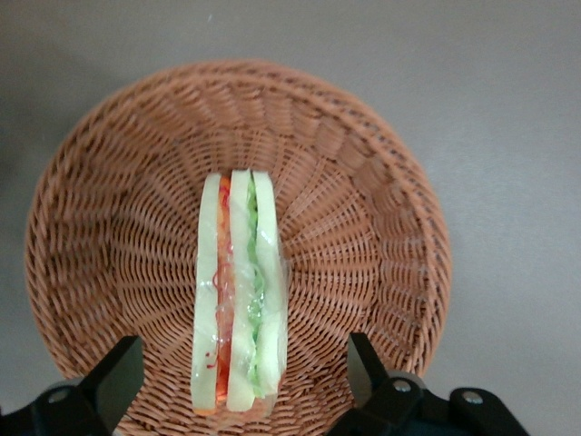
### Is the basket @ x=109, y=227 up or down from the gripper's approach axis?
up

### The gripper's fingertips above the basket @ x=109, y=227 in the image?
no

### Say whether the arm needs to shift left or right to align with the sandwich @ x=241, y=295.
left

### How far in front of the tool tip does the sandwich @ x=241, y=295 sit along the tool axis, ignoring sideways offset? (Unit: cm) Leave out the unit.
3.8

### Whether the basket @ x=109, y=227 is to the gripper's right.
no

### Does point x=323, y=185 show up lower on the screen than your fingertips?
no

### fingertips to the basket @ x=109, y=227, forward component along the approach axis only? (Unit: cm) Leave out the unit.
12.3

